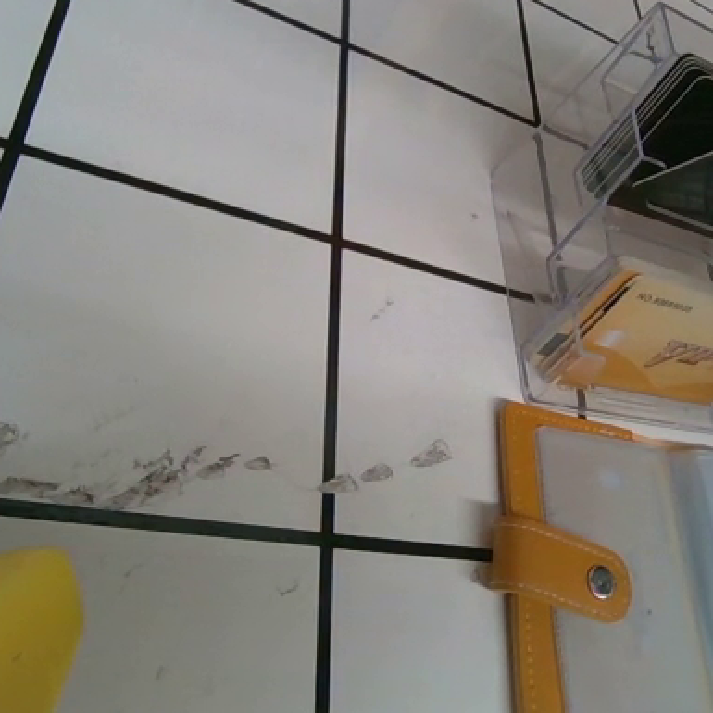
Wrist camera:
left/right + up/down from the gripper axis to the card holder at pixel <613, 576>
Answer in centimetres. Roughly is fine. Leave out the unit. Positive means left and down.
[-5, 10]

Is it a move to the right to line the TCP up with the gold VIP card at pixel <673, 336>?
Yes

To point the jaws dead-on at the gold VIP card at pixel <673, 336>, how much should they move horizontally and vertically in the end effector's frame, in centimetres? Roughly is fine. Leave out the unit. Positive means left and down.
[-8, 5]

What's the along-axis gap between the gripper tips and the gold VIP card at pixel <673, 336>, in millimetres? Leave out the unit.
160

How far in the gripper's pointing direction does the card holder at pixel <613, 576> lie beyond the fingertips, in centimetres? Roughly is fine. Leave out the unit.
9

